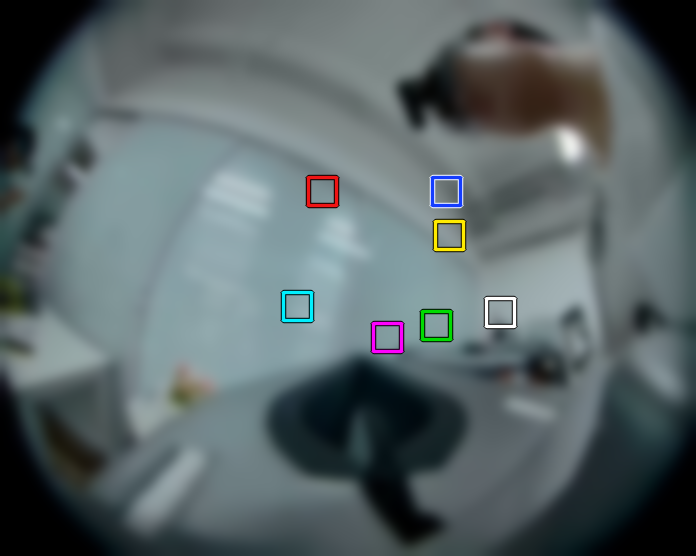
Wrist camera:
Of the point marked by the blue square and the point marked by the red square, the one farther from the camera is the point marked by the blue square.
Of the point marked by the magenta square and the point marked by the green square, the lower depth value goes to the point marked by the magenta square.
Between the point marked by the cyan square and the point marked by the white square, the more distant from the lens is the point marked by the white square.
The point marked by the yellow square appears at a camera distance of 1.9 m.
